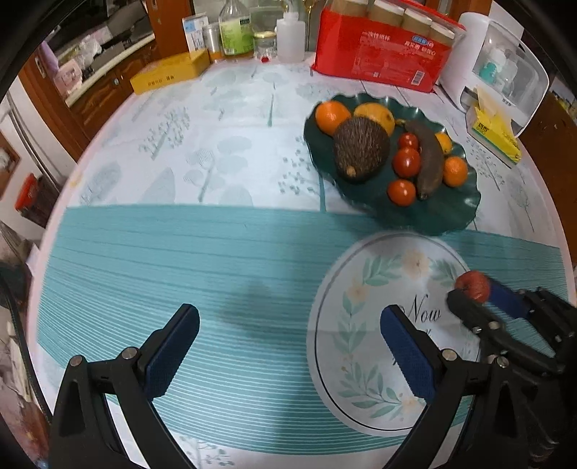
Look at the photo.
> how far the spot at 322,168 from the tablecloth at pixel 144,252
20.0cm
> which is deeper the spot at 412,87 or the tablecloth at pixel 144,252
the spot at 412,87
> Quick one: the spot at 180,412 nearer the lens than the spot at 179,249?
yes
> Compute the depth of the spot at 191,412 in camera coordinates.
13.9cm
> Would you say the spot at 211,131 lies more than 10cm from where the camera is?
yes
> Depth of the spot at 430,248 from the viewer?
19.8cm
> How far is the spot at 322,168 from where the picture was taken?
20.3cm
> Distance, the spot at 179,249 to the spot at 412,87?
53.2cm
